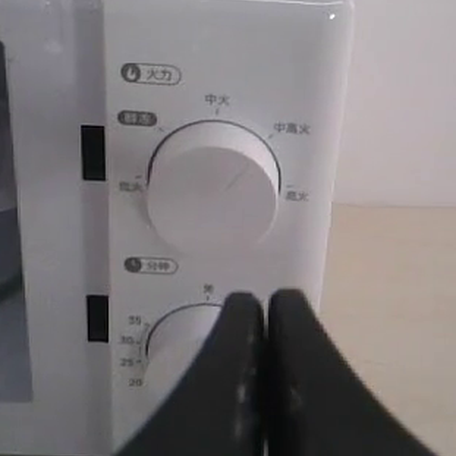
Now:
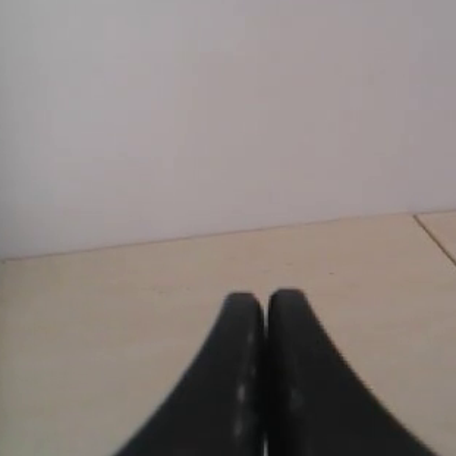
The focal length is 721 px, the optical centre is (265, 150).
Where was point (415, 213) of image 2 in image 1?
out of view
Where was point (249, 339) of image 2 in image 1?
on the gripper
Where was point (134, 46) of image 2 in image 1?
[435, 5]
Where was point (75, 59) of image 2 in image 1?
[380, 13]
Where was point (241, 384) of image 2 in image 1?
on the gripper
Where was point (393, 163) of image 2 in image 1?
out of view
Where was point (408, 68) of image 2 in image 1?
out of view
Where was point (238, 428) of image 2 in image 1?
on the gripper
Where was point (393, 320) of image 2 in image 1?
out of view
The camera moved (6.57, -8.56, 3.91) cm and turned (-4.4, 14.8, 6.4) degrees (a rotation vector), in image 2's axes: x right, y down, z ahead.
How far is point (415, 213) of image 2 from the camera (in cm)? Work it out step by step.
In image 1: out of view, so can't triangulate
Depth ≈ 70.3 cm
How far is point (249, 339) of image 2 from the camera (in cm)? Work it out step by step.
In image 1: it moves with the camera, so can't triangulate
Depth ≈ 9.8 cm
